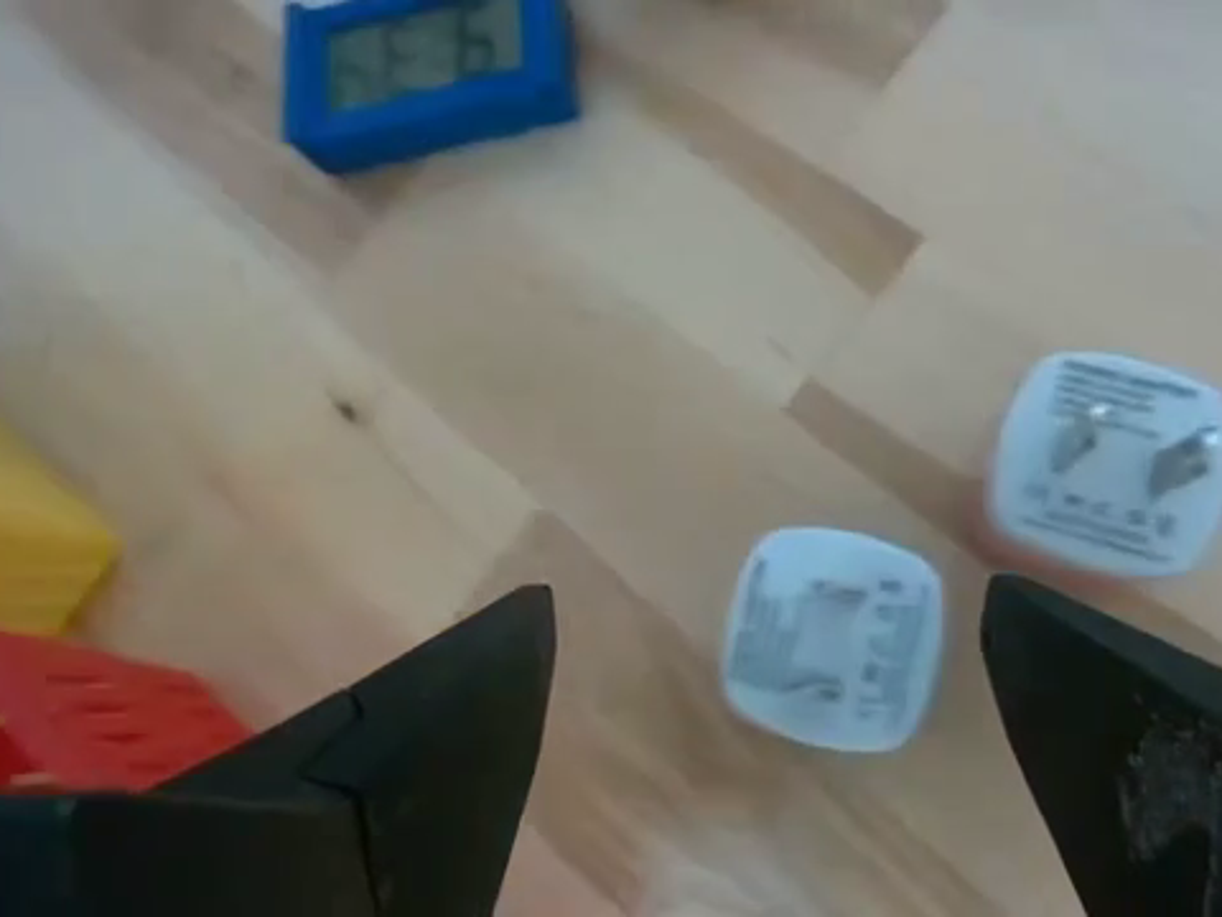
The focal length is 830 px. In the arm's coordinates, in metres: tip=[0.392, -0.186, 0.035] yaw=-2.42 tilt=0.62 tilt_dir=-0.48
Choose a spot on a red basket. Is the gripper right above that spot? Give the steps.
Red basket: pixel (16, 711)
Spot straight below the gripper: (787, 612)
Error right in the picture ≈ -0.104 m
Error up in the picture ≈ -0.014 m
Picture right, in the arm's axes = (cos(yaw), sin(yaw)) = (cos(-2.42), sin(-2.42)) = (-0.751, -0.661)
Picture up, in the arm's axes = (-sin(yaw), cos(yaw)) = (0.661, -0.751)
Move = error right × picture right + error up × picture up = -0.104 × (-0.751, -0.661) + (-0.014) × (0.661, -0.751) = (0.069, 0.079) m
New position = tip + move = (0.392, -0.186) + (0.069, 0.079) = (0.461, -0.107) m
Distance to move = √(0.069² + 0.079²) = 0.105 m
Lined up (within 0.02 m)? 0.105 ≥ 0.02, so no
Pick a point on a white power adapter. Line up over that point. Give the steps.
White power adapter: pixel (1113, 467)
Spot straight below the gripper: (787, 612)
Error right in the picture ≈ 0.045 m
Error up in the picture ≈ 0.019 m
Picture right, in the arm's axes = (cos(yaw), sin(yaw)) = (cos(-2.42), sin(-2.42)) = (-0.751, -0.661)
Picture up, in the arm's axes = (-sin(yaw), cos(yaw)) = (0.661, -0.751)
Move = error right × picture right + error up × picture up = 0.045 × (-0.751, -0.661) + 0.019 × (0.661, -0.751) = (-0.021, -0.044) m
New position = tip + move = (0.392, -0.186) + (-0.021, -0.044) = (0.371, -0.230) m
Distance to move = √((-0.021)² + (-0.044)²) = 0.049 m
Lined up before the move (within 0.02 m)? 0.049 ≥ 0.02, so no
